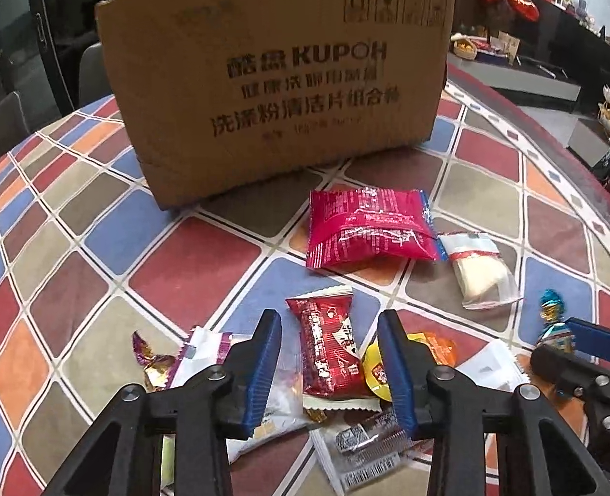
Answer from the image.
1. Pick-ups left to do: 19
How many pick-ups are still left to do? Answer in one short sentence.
There are 19 pick-ups left to do.
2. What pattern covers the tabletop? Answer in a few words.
Multicoloured diamond checks with pale lines
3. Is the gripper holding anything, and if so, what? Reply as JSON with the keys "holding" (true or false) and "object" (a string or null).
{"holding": false, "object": null}
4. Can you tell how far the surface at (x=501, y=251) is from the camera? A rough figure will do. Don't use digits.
seven inches
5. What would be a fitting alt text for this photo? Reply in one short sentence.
A black two-fingered gripper reaches over wrapped snacks and a cardboard box on a colourful table.
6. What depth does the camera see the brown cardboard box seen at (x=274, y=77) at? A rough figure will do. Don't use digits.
six inches
